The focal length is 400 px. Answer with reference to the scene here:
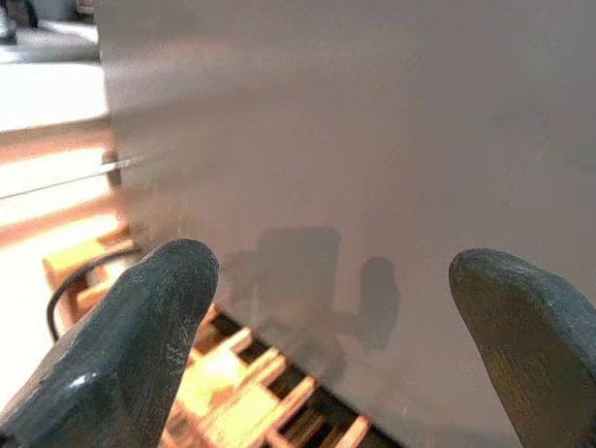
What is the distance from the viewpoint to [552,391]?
0.07 meters

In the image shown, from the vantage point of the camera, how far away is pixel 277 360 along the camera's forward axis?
0.998ft

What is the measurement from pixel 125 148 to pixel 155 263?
0.29 m

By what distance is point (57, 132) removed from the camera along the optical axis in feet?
1.12

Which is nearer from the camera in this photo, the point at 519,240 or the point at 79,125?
the point at 519,240

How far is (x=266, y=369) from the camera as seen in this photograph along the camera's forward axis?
0.966 feet

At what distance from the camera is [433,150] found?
169 millimetres

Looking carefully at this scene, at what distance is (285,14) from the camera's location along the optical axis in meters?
0.19

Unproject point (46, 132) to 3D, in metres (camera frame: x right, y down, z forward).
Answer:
(-0.212, -0.077, 0.334)

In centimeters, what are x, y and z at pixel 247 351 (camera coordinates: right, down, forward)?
(-3.9, 10.0, 31.1)

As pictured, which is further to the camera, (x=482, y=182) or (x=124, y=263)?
(x=124, y=263)

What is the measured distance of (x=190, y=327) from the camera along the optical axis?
3.35 inches

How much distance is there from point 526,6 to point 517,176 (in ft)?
0.19

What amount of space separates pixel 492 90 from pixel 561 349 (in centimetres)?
11.2

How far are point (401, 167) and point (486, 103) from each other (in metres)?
0.05

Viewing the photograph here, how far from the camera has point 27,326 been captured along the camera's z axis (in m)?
0.40

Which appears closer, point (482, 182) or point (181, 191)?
point (482, 182)

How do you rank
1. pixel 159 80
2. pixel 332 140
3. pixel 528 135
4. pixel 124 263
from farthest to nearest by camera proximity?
pixel 124 263 > pixel 159 80 > pixel 332 140 > pixel 528 135

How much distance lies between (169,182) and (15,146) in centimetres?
12.9

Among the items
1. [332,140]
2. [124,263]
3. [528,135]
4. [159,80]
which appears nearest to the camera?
[528,135]

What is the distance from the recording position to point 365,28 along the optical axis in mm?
167

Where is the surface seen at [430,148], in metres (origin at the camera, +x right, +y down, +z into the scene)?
(0.057, -0.032, 0.170)

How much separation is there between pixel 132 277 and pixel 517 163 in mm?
142
